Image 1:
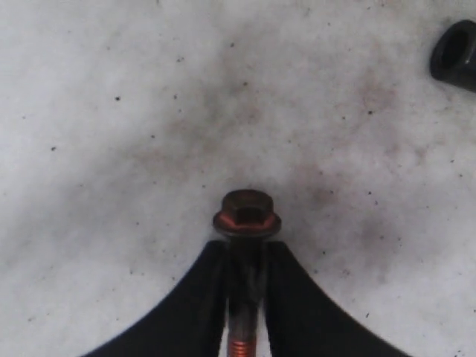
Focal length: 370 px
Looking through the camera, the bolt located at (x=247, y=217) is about 4 in away.
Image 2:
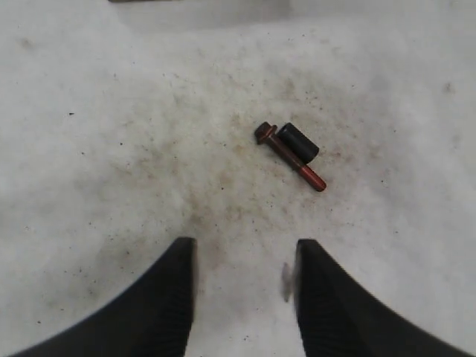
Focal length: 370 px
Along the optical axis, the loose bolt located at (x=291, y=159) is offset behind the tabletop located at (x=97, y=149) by 2 in.
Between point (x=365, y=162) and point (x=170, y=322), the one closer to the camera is point (x=170, y=322).
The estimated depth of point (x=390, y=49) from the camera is 16 in.
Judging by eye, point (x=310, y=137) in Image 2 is 12 in from the camera.
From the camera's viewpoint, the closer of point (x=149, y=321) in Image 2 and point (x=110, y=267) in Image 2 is point (x=149, y=321) in Image 2.
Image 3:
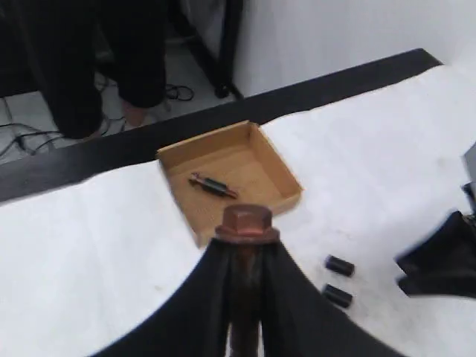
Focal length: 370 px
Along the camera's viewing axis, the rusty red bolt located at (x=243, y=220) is 4 in out.
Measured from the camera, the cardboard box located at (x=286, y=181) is 21 in away.
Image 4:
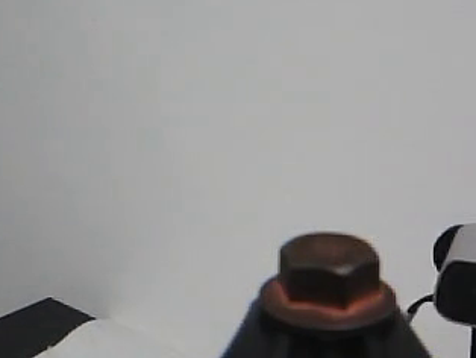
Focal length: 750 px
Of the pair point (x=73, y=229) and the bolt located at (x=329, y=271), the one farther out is point (x=73, y=229).
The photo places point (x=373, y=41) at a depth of 25 in.
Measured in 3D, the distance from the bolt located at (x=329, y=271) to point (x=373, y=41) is 22 in.
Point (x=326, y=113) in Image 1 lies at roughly 4 in from the camera.
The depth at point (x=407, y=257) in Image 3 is 13 in.
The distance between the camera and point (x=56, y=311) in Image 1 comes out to 5 in.
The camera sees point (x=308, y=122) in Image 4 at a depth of 27 in.
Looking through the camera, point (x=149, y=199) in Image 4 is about 30 in away.
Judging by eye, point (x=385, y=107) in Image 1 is 5 in from the camera.
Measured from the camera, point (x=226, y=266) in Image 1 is 4 in away.
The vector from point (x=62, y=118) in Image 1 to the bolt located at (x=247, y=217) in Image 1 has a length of 2 in.
